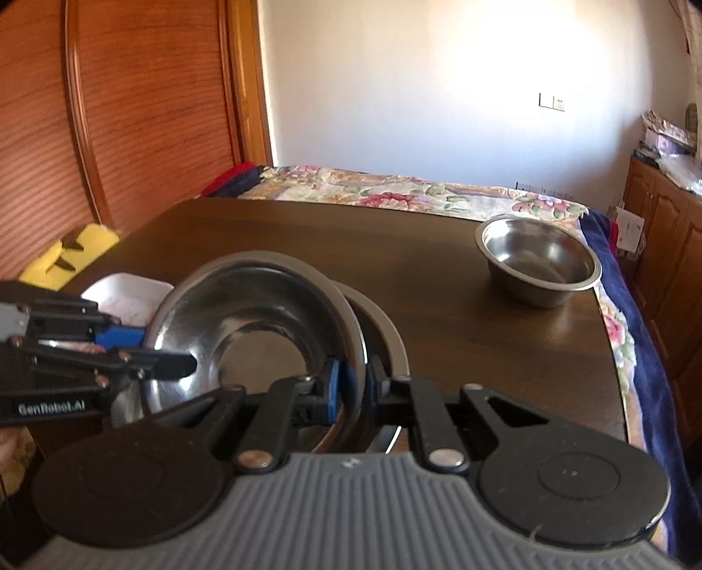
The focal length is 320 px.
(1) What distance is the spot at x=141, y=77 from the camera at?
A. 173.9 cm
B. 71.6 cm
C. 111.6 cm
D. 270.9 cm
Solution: B. 71.6 cm
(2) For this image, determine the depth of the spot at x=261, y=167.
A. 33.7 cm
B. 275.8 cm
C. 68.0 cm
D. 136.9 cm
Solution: D. 136.9 cm
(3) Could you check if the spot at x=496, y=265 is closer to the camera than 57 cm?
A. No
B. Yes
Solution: B. Yes
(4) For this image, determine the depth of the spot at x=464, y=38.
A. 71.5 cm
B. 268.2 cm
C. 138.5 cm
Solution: C. 138.5 cm
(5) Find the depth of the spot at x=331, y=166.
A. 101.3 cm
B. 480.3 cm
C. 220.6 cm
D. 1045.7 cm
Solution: C. 220.6 cm
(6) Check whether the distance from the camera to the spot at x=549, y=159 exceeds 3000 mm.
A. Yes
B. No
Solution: B. No
